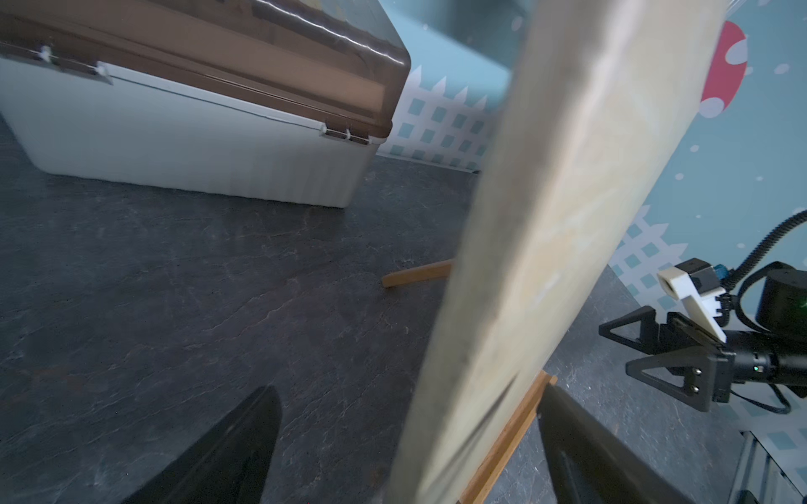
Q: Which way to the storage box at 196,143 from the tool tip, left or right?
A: left
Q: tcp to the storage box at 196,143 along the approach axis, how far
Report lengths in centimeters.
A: 22.0
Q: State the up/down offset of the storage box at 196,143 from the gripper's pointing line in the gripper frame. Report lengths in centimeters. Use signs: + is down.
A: -4.7
